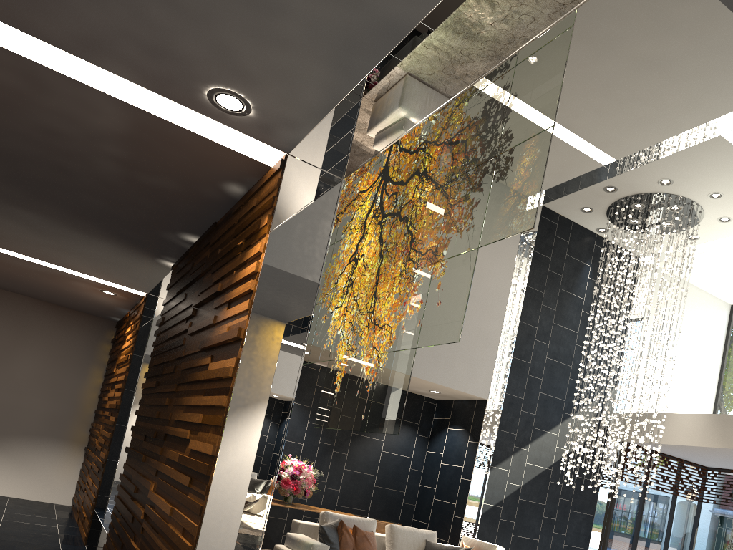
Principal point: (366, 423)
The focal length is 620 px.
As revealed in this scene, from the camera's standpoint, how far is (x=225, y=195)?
11.9 ft

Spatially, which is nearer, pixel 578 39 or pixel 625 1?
pixel 625 1

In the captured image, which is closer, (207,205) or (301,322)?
(301,322)

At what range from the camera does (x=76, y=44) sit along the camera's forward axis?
96.6 inches

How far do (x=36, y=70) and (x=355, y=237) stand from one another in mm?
2852

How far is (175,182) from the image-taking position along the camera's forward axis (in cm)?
359

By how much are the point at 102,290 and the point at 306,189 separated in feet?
16.3

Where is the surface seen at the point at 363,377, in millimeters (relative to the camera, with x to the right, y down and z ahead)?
(-23, -332, 4496)

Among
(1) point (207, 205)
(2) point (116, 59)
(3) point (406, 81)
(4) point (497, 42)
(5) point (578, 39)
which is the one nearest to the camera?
(4) point (497, 42)

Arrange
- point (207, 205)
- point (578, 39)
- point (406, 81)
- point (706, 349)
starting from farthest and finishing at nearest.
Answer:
point (706, 349), point (578, 39), point (207, 205), point (406, 81)

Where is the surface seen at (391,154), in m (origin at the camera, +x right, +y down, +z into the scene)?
(0.20, -2.15, 4.95)

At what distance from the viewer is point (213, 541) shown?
2858 millimetres

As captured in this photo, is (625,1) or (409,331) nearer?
(409,331)

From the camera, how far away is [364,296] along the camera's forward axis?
15.7ft

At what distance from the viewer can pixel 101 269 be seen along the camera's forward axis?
6.14 m

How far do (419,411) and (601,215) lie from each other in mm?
4073

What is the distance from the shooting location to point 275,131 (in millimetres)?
2786

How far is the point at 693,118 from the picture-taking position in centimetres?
679

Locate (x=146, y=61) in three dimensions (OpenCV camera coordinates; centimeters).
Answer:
(-88, -144, 247)

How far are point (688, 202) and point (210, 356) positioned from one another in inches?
308

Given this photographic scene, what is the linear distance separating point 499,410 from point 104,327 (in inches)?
236

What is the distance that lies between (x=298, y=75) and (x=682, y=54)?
211 inches

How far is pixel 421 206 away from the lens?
14.1ft
